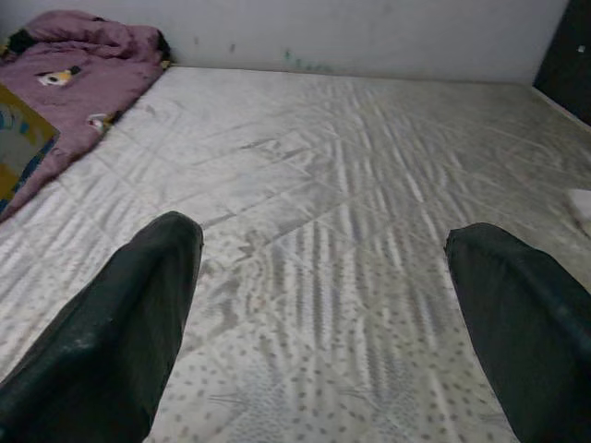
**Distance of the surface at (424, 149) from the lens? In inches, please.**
35.6 in

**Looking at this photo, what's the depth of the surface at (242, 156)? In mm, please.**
839 mm

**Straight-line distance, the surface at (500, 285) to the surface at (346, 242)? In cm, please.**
55.8 cm

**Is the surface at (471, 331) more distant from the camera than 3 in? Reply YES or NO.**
YES

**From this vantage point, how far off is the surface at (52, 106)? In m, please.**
0.945 m

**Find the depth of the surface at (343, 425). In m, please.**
0.406 m

